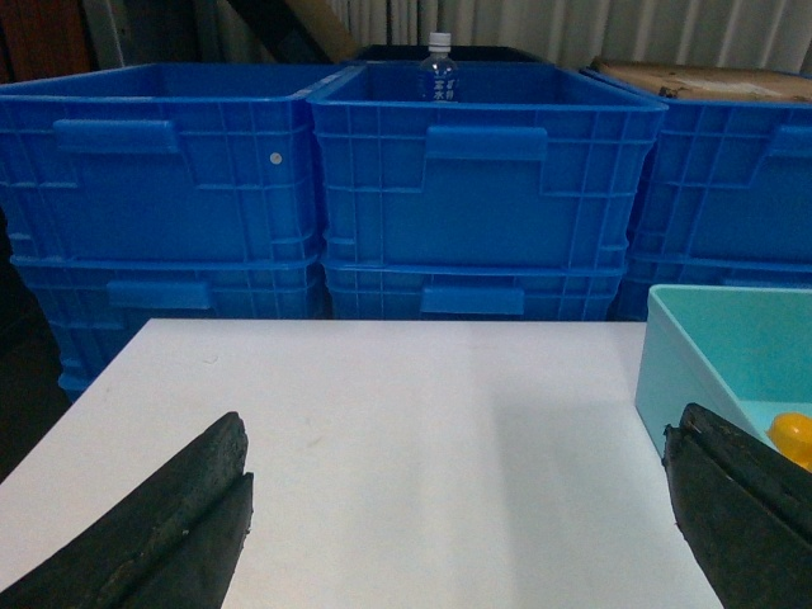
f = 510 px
how far is the dark blue crate @ (x=517, y=174) in front of gripper along the direction its pointing
About 15.6 in.
does the gripper need to shift left to line up with the dark blue crate @ (x=517, y=174)
True or false?
false
